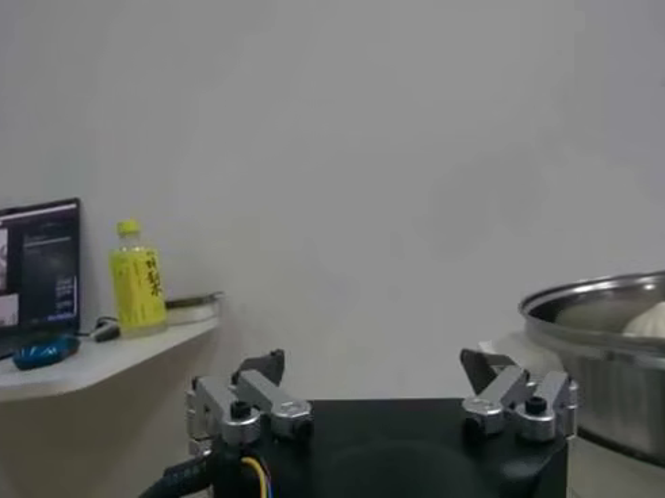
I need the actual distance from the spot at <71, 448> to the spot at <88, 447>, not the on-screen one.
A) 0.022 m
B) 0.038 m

B

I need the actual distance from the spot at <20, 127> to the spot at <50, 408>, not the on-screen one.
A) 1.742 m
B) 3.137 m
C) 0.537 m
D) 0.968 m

C

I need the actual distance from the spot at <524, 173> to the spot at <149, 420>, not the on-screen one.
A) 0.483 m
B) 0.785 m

B

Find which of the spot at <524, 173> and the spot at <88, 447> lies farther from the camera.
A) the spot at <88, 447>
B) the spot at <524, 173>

A

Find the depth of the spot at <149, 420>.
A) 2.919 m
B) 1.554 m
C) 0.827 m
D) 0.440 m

C

